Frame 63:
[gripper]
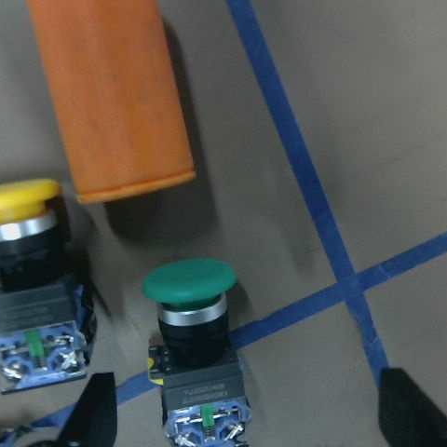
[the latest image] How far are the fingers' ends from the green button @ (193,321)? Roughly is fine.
3 centimeters
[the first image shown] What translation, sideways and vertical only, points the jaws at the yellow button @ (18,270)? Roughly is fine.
8 centimeters left, 4 centimeters up
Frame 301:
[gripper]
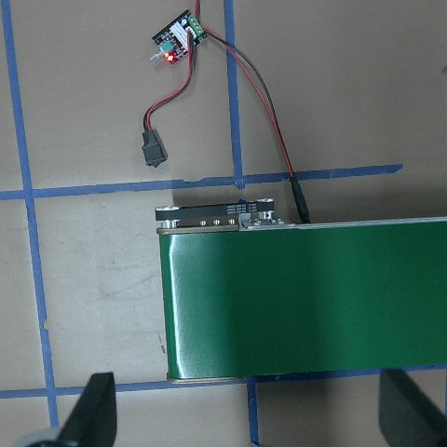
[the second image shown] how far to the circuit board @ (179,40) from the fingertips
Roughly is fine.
40 centimeters
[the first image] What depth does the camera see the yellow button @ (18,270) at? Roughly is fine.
16 centimeters
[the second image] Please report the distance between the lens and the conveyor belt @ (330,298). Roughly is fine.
43 centimeters
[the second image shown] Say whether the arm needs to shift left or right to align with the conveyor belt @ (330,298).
right
